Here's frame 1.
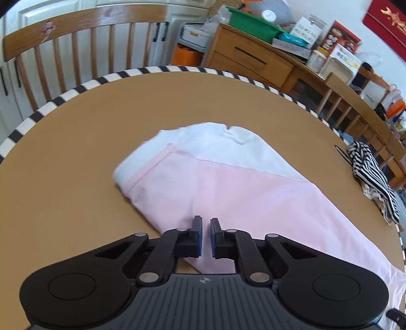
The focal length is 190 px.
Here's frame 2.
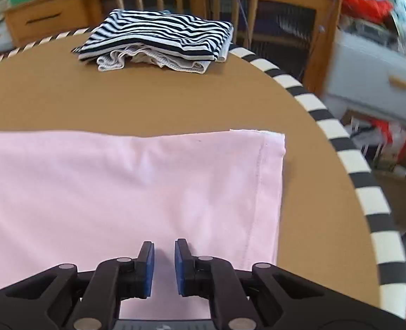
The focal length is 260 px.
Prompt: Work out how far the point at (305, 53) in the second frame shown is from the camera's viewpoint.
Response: ~73.4 centimetres

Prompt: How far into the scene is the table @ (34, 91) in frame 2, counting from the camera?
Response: ~30.8 centimetres

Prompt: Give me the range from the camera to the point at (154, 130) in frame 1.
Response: ~23.6 centimetres

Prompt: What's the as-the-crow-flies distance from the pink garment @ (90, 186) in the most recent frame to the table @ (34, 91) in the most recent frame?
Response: ~23.0 centimetres

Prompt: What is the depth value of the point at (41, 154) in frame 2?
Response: ~20.9 centimetres

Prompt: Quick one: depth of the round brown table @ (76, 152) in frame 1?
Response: ~18.2 centimetres

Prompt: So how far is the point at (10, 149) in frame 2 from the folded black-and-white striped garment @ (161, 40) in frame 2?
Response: ~21.7 centimetres

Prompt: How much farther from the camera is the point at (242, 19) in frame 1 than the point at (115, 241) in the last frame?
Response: 47.8 centimetres

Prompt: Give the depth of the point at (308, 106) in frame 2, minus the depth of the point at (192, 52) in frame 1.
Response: -62.4 centimetres

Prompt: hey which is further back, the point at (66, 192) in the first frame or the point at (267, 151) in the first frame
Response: the point at (267, 151) in the first frame

